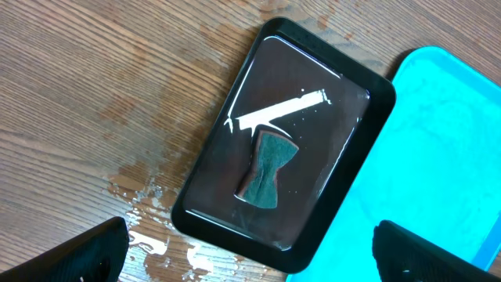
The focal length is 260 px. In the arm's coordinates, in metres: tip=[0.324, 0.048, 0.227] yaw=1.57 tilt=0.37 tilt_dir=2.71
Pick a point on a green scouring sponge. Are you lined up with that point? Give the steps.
Green scouring sponge: at (275, 151)
Where the gripper would land: (221, 145)
Offset right in the picture ≈ 0.065 m
Offset up in the picture ≈ -0.004 m
Picture right, in the arm's axes = (cos(yaw), sin(yaw)) = (cos(1.57), sin(1.57)) = (0.001, 1.000)
Picture up, in the arm's axes = (-sin(yaw), cos(yaw)) = (-1.000, 0.001)
Move = offset right · picture right + offset up · picture up = 0.065 · (0.001, 1.000) + (-0.004) · (-1.000, 0.001) = (0.004, 0.065) m
Target = tip + move = (0.324, 0.048) + (0.004, 0.065) = (0.328, 0.113) m
Distance to move = √(0.004² + 0.065²) = 0.065 m
Lined up (within 0.02 m)? 0.065 ≥ 0.02, so no
